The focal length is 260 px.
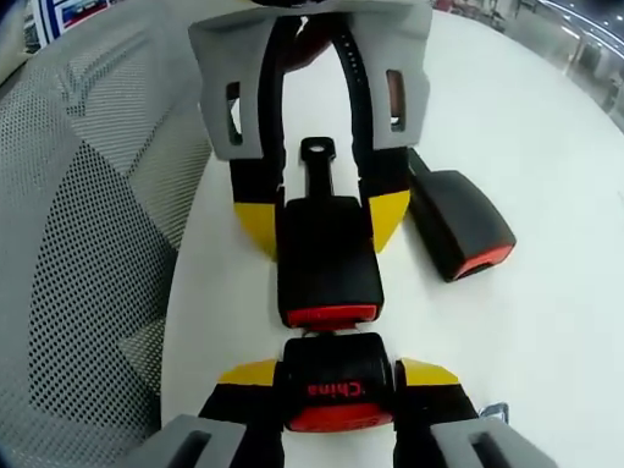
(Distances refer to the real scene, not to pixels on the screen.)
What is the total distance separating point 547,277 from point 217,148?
0.810 ft

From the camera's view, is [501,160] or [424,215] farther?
[501,160]

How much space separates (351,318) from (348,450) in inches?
2.87

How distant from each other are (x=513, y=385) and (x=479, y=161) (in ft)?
0.668

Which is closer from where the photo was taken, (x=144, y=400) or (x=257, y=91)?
(x=257, y=91)

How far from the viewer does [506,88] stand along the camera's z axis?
1.009 feet

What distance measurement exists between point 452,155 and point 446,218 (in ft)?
0.368

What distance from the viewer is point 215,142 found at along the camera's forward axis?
0.106m

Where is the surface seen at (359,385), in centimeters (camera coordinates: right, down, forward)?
(2.0, 6.6, 9.8)

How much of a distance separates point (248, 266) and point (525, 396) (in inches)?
8.08

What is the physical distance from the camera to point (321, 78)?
0.317 metres

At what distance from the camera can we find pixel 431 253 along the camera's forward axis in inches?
6.19

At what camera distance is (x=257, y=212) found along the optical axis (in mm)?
130

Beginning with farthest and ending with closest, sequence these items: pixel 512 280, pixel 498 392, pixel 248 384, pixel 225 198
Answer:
pixel 225 198
pixel 512 280
pixel 498 392
pixel 248 384

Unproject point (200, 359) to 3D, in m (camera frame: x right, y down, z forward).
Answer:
(-0.066, 0.072, 0.129)

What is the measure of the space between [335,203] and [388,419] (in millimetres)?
120

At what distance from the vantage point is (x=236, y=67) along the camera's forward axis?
0.285 feet

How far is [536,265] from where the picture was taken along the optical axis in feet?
0.496

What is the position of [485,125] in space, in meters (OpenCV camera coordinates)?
(0.208, -0.139, 0.246)

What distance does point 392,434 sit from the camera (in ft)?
0.330

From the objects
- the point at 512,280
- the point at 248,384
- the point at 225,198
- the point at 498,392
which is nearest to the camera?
the point at 248,384

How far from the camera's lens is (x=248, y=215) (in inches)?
5.18

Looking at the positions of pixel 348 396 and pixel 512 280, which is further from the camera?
pixel 512 280
